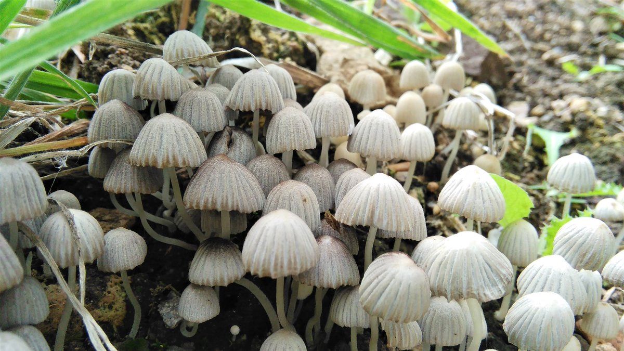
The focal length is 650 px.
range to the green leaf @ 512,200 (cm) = 11.3
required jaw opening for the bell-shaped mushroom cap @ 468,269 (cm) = 1.1
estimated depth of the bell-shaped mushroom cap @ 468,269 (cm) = 8.4
